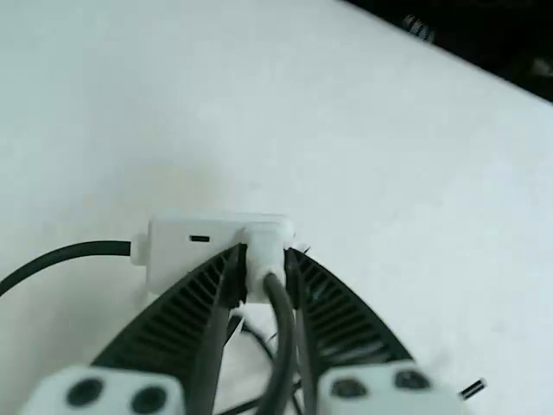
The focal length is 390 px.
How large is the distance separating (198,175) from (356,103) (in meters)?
0.125

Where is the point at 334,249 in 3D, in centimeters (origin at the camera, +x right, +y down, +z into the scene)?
(3.2, 2.7, 25.0)

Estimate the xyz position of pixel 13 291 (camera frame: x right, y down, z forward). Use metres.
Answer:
(-0.159, 0.049, 0.227)

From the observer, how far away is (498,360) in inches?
9.25

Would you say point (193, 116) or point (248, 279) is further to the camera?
point (193, 116)

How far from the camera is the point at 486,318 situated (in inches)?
9.54

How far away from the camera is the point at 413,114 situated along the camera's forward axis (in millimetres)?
284

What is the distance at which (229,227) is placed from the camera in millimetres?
143

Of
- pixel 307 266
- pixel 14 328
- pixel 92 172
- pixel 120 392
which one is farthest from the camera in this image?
pixel 92 172

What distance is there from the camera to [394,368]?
7.7 cm

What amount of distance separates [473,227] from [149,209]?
0.213 metres

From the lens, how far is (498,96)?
0.294 m

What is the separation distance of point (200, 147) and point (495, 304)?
21.6 centimetres

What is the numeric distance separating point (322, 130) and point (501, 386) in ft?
0.639

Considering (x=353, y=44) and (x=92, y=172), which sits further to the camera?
(x=353, y=44)

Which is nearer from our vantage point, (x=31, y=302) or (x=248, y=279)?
(x=248, y=279)

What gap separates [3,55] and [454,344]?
0.358 meters

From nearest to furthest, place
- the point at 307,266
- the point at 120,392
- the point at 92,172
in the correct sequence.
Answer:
the point at 120,392
the point at 307,266
the point at 92,172

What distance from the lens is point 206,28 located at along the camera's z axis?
0.961ft

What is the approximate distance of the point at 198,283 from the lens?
0.111 meters

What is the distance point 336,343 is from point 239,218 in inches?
2.73

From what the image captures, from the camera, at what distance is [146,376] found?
75 millimetres

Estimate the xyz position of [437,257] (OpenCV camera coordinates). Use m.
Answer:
(0.098, 0.032, 0.252)
